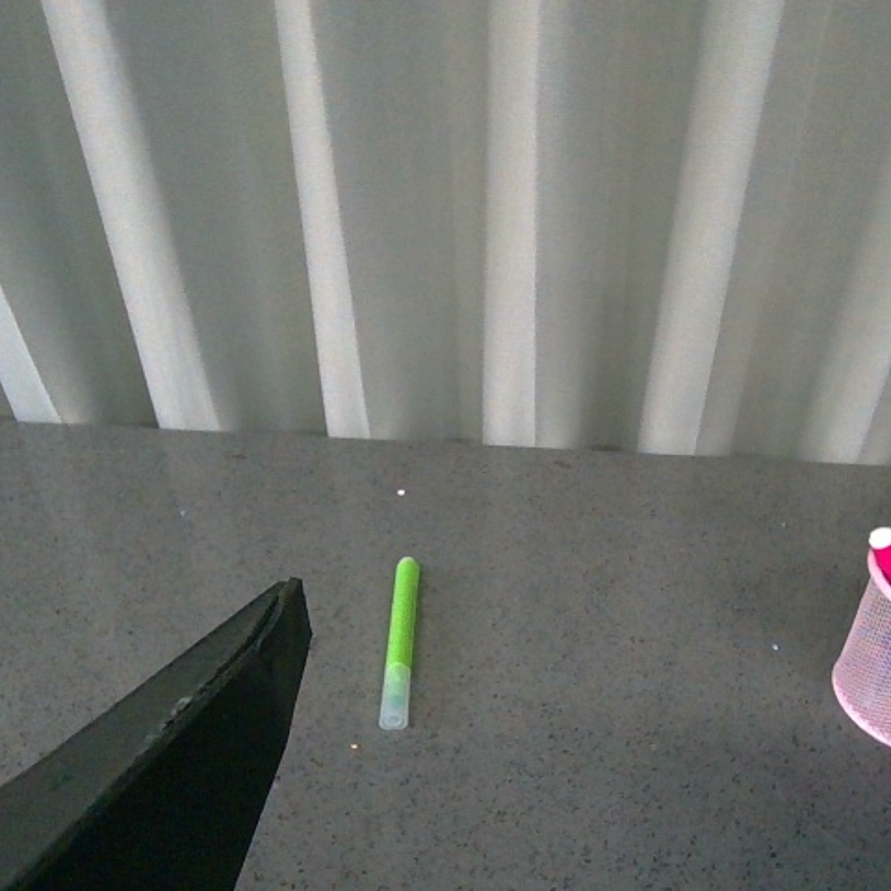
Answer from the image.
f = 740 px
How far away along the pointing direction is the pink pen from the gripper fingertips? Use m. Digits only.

0.246

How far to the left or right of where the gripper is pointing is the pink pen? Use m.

right by 0.188

